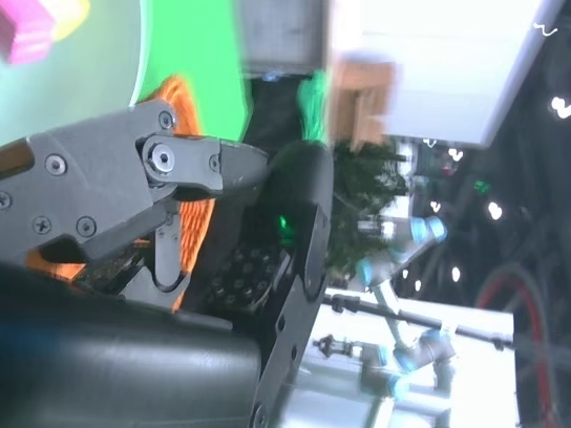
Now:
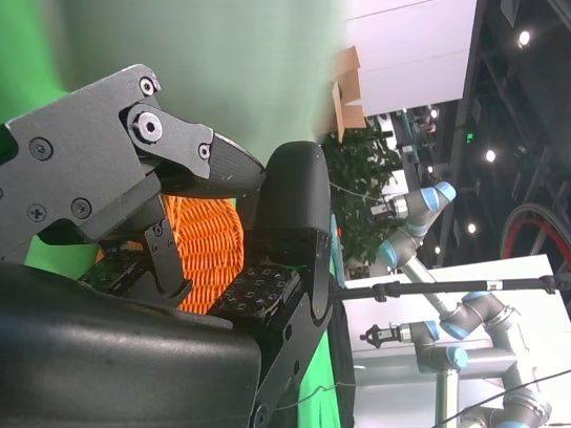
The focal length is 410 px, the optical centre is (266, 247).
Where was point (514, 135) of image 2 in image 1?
[521, 196]
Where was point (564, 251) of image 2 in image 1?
[533, 318]
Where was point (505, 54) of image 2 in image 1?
[535, 115]
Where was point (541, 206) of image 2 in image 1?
[525, 269]
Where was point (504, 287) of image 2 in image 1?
[456, 332]
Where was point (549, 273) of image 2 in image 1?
[508, 332]
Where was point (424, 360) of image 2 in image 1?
[367, 381]
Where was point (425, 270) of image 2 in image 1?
[395, 296]
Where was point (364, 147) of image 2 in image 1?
[375, 164]
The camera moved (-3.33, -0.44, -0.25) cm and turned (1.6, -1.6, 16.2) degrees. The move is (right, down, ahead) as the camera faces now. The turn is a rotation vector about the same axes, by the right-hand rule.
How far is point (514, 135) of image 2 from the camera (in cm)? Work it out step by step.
Same point in image 1: (521, 196)
Lens distortion: small
Corrected for the turn = (521, 196) rotated by (-1.6, 1.6, -16.2) degrees = (512, 135)
Parallax in x = 512 − 514 = -2 px, too small to triangulate
Depth ≈ 462.7 cm
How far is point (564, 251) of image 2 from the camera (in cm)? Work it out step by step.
Same point in image 1: (533, 318)
Lens distortion: small
Corrected for the turn = (533, 318) rotated by (-1.6, 1.6, -16.2) degrees = (561, 250)
Parallax in x = 561 − 564 = -3 px, too small to triangulate
Depth ≈ 415.9 cm
